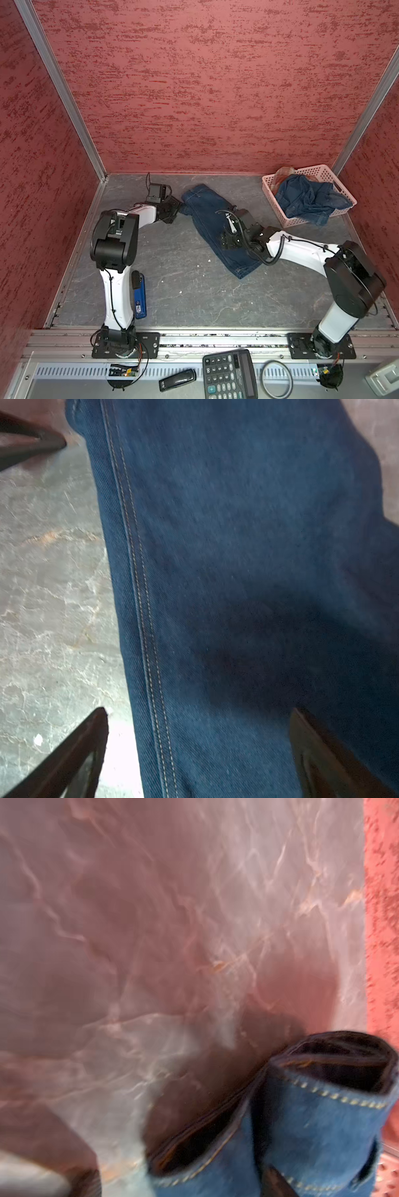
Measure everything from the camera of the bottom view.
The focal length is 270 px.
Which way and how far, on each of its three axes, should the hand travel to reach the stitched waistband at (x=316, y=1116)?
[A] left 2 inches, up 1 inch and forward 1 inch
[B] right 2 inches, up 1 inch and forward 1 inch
[B]

